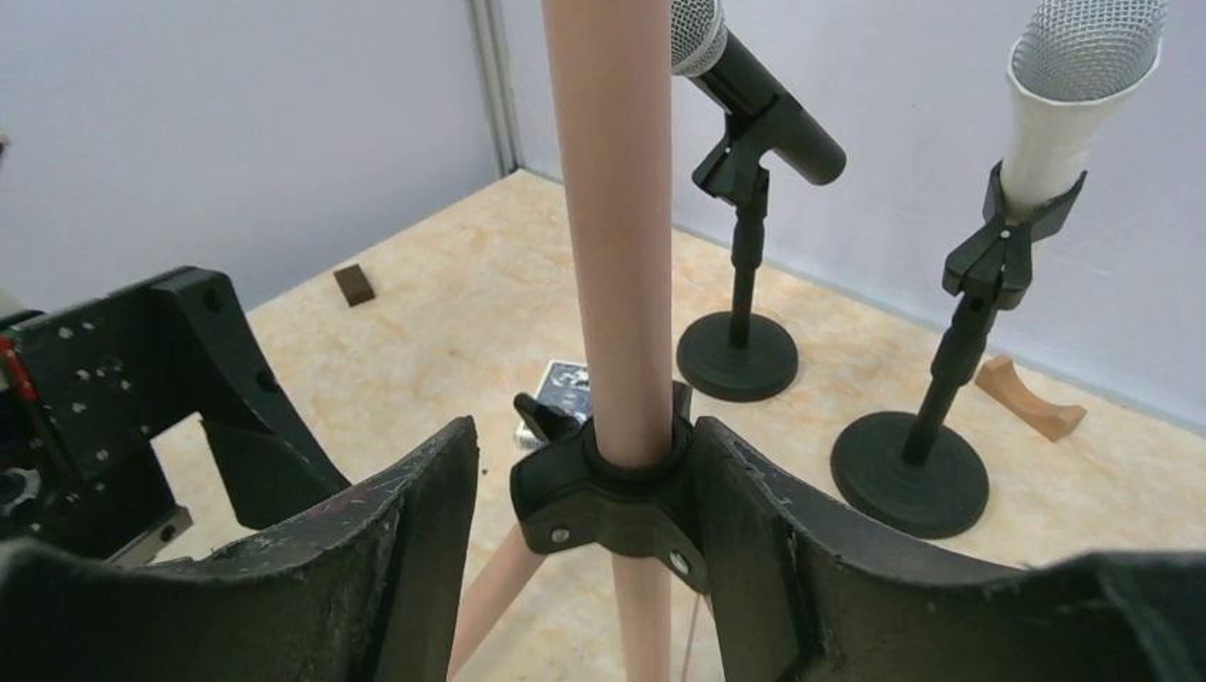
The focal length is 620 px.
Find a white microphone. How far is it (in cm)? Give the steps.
Position in the image: (1087, 50)
Endpoints: (1010, 57), (1103, 122)
Size in the image = √((1103 − 1010)² + (122 − 57)²) = 113 px
True size ≈ 4.5 cm
Distance = focal length × true size / size in the image = 620 × 4.5 / 113 = 24.7 cm
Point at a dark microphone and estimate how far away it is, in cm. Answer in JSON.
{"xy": [714, 60], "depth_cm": 35.2}
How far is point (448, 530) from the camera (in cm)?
11.4
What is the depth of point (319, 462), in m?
0.213
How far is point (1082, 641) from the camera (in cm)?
3.5
